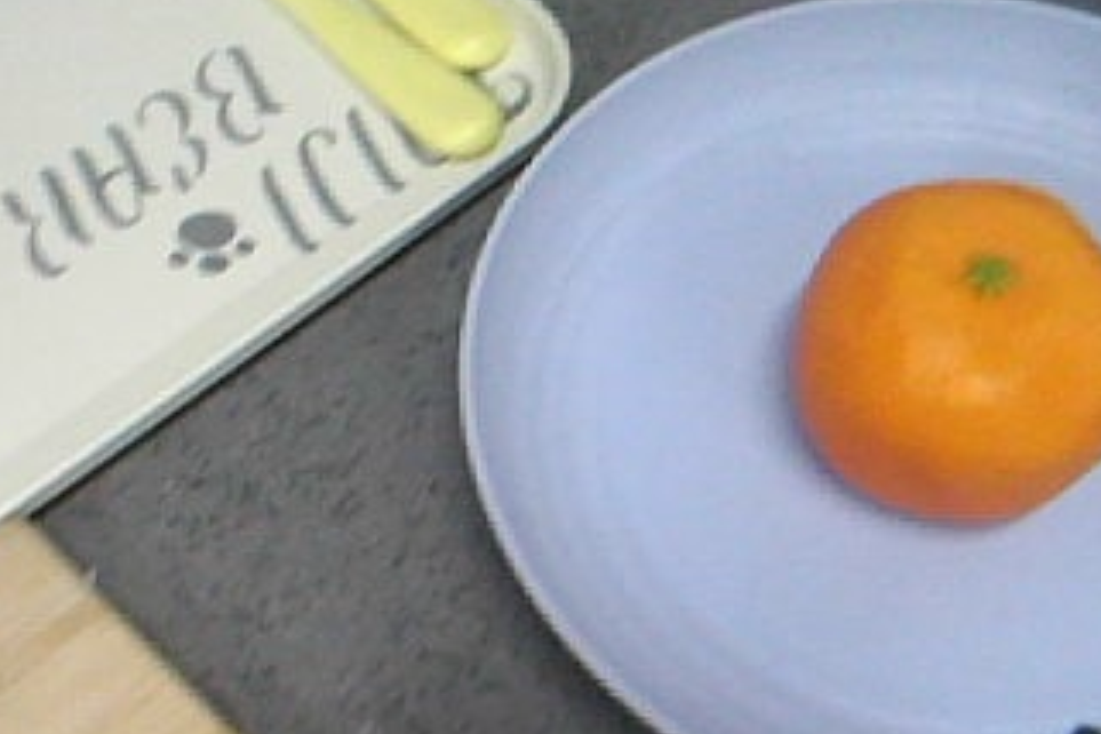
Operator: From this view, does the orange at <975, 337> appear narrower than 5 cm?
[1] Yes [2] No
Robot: 2
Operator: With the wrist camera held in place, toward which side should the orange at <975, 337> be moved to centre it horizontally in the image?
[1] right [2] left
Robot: 2
